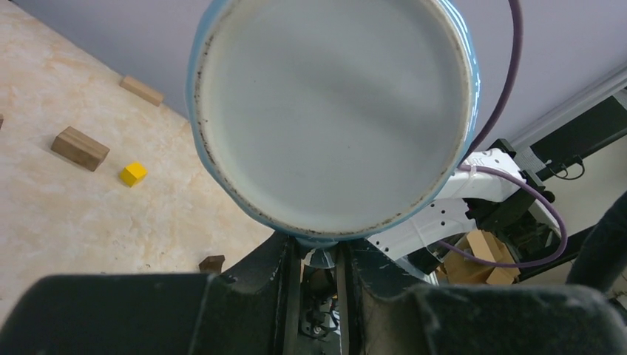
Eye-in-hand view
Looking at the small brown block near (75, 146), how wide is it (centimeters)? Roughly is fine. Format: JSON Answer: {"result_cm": 4}
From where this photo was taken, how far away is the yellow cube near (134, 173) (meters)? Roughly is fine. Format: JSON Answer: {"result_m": 0.49}
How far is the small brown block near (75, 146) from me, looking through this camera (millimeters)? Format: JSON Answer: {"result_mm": 445}
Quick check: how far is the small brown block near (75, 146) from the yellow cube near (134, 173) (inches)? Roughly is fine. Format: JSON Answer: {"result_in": 3}
